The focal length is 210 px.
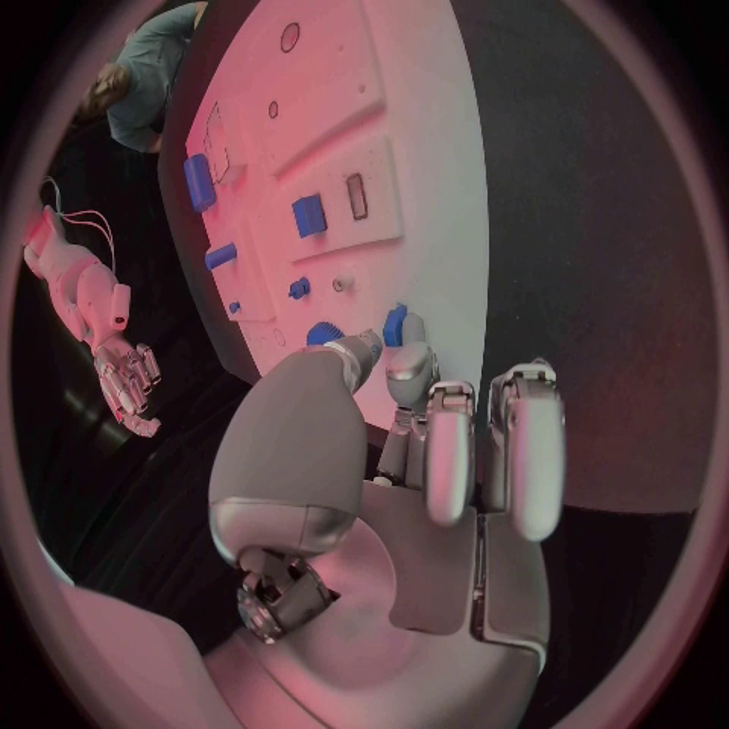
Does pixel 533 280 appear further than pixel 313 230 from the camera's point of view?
No

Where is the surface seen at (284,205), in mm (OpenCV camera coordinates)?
(-72, -111, 149)

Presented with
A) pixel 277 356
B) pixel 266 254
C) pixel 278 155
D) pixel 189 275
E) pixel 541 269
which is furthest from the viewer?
pixel 189 275

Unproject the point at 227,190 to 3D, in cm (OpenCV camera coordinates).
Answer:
(-17.3, -17.1, 18.1)

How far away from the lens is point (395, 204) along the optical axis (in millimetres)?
108

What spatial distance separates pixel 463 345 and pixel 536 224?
0.08 metres

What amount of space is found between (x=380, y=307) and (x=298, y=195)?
0.323 feet

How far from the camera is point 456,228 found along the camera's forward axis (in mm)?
103

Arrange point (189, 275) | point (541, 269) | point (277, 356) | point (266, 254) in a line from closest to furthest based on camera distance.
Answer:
point (541, 269), point (266, 254), point (277, 356), point (189, 275)

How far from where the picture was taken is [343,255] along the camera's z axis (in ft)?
0.50

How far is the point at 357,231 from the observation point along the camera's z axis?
0.13 metres

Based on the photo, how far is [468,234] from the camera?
0.10m

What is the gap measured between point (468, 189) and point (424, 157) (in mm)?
29

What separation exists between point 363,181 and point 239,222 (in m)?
0.17

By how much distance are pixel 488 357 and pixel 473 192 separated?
8.8 centimetres

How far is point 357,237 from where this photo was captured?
0.13 meters

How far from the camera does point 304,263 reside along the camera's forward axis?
0.18m

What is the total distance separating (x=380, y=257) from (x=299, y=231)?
0.193 feet

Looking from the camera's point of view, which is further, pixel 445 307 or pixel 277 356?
pixel 277 356

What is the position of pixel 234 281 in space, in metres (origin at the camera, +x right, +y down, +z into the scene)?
(-0.185, -0.093, 0.241)

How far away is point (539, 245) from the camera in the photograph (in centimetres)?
8.4

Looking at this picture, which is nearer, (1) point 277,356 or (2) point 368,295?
(2) point 368,295

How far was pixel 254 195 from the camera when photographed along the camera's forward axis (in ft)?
0.54
